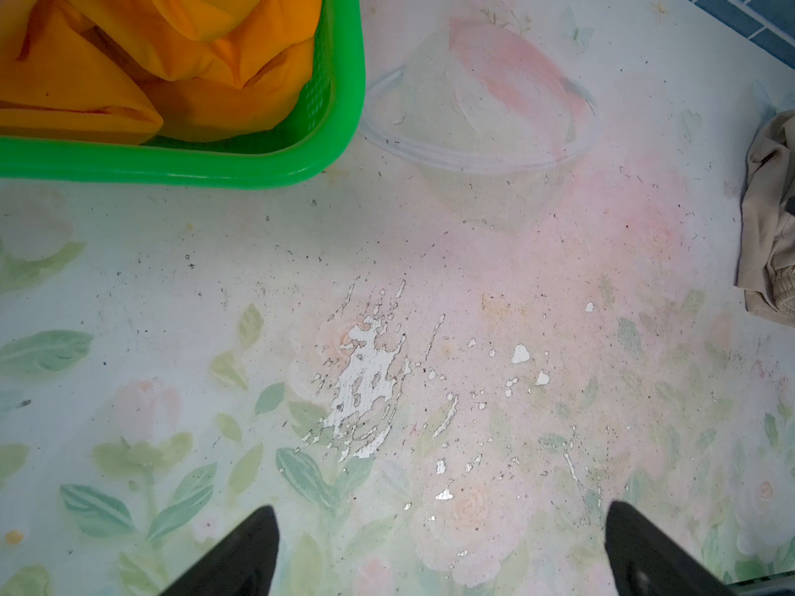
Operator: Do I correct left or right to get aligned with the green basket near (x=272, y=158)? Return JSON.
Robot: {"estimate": "left"}
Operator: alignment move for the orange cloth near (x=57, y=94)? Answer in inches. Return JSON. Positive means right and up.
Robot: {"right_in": -7.1, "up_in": 4.3}
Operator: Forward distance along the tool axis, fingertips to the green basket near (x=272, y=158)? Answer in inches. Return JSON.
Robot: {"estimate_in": 5.2}
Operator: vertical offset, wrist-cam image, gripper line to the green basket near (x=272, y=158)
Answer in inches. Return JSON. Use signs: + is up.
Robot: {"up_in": 3.2}
